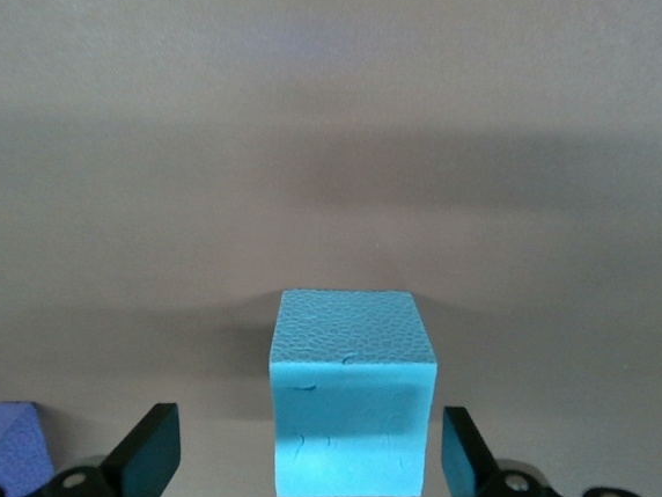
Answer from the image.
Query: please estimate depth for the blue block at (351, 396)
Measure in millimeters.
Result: 158 millimeters
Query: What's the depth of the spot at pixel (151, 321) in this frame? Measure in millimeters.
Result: 213 millimeters
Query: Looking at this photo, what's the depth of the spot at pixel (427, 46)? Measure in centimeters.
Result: 17.2 centimeters
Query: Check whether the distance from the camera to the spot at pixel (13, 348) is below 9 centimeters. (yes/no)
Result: no
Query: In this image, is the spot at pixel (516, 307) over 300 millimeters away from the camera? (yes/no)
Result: no
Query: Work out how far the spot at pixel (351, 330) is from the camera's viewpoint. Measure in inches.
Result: 7.0 inches
